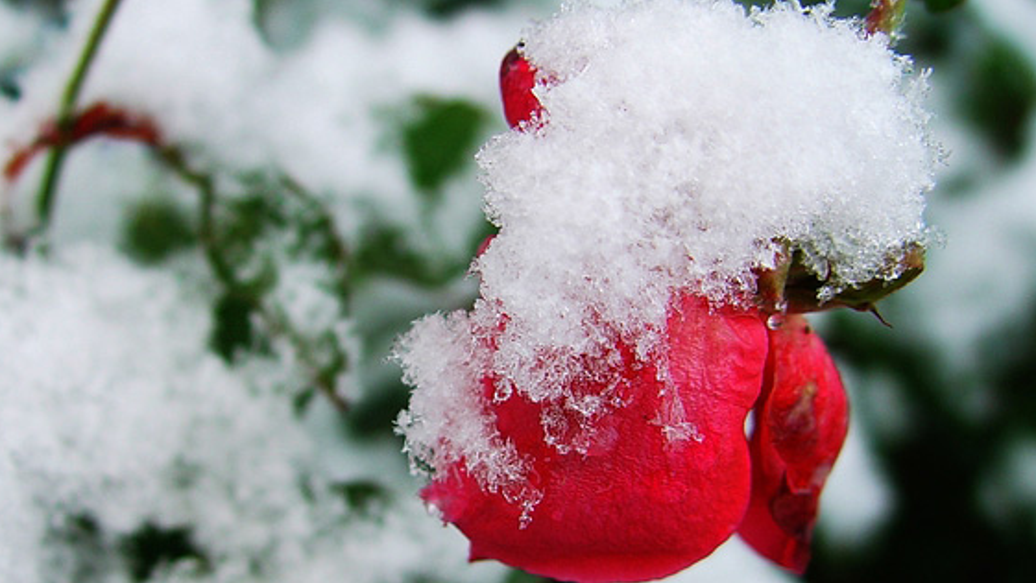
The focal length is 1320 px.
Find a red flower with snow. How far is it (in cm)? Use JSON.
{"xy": [658, 441], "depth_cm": 14.0}
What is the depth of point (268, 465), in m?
0.23
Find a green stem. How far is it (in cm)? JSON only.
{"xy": [98, 30], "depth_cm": 21.0}
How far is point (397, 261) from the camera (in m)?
0.25
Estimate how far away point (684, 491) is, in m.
0.14
